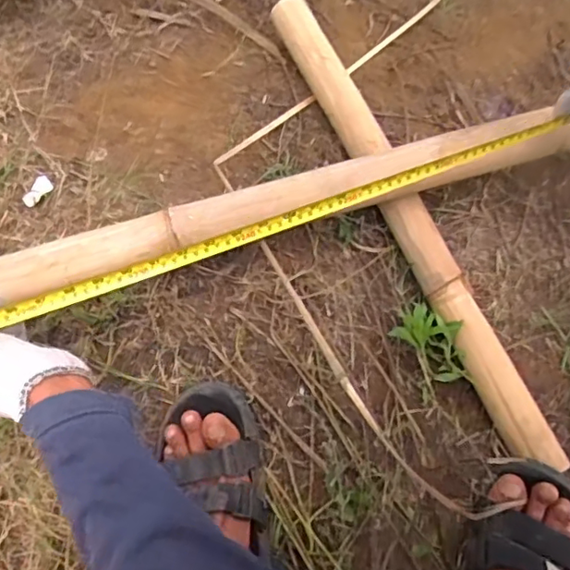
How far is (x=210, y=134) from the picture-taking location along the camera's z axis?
718 mm

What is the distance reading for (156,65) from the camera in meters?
0.76

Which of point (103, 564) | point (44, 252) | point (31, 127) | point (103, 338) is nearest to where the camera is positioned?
point (103, 564)

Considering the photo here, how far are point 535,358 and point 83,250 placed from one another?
0.50 meters

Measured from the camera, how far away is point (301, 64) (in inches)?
28.48

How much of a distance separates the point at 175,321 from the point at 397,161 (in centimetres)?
29.5

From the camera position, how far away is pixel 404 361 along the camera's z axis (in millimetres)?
656

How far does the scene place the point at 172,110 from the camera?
73.2 centimetres

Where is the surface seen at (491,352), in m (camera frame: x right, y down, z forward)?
(0.211, 0.069, 0.618)

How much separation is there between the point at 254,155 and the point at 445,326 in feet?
0.99

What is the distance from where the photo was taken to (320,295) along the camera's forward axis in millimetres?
655

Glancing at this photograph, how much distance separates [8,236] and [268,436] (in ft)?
1.30

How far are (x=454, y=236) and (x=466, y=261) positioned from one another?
0.03 metres

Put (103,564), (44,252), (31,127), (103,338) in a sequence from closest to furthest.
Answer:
(103,564) < (44,252) < (103,338) < (31,127)

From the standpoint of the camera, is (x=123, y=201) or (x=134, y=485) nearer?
(x=134, y=485)

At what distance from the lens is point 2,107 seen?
72.0 cm

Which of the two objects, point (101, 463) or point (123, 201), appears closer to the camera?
point (101, 463)

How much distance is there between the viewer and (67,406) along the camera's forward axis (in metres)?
0.41

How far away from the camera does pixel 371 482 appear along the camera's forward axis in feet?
1.97

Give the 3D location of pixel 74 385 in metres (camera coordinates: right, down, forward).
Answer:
(-0.158, 0.075, 0.428)

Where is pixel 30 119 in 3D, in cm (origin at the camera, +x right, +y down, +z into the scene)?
(-32.9, -21.4, 72.2)

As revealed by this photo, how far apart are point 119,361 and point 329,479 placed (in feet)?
0.83

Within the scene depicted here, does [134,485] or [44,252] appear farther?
[44,252]
